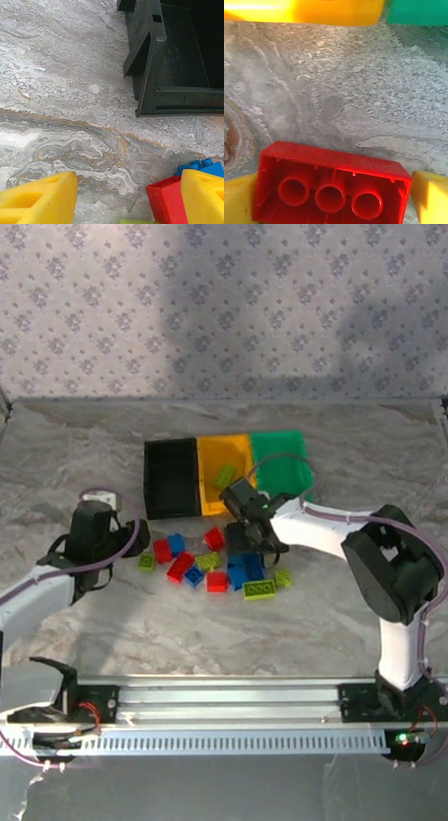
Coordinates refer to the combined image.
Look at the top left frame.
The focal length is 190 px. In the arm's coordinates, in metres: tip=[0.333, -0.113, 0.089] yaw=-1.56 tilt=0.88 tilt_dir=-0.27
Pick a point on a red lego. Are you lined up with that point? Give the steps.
Red lego: pixel (165, 201)
Going straight down, the gripper lands at: (101, 182)
Error right in the image ≈ 0.044 m
Error up in the image ≈ -0.013 m
Image right, in the arm's axes = (cos(yaw), sin(yaw)) = (cos(-1.56), sin(-1.56)) = (0.011, -1.000)
Image up, in the arm's axes = (-sin(yaw), cos(yaw)) = (1.000, 0.011)
Move = error right × image right + error up × image up = 0.044 × (0.011, -1.000) + (-0.013) × (1.000, 0.011) = (-0.013, -0.044) m
New position = tip + move = (0.333, -0.113) + (-0.013, -0.044) = (0.320, -0.157) m
Length of the move = √((-0.013)² + (-0.044)²) = 0.046 m
Lined up (within 0.02 m)? 0.046 ≥ 0.02, so no
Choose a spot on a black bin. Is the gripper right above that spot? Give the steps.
Black bin: pixel (194, 59)
Going straight down, the gripper lands at: (101, 182)
Error right in the image ≈ 0.112 m
Error up in the image ≈ 0.148 m
Image right, in the arm's axes = (cos(yaw), sin(yaw)) = (cos(-1.56), sin(-1.56)) = (0.011, -1.000)
Image up, in the arm's axes = (-sin(yaw), cos(yaw)) = (1.000, 0.011)
Move = error right × image right + error up × image up = 0.112 × (0.011, -1.000) + 0.148 × (1.000, 0.011) = (0.149, -0.110) m
New position = tip + move = (0.333, -0.113) + (0.149, -0.110) = (0.482, -0.223) m
Length of the move = √(0.149² + (-0.110)²) = 0.185 m
Lined up (within 0.02 m)? 0.185 ≥ 0.02, so no
